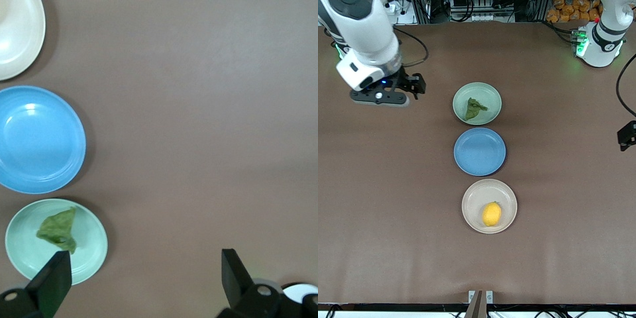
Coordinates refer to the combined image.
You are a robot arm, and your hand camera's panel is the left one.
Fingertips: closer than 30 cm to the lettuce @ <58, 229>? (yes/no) no
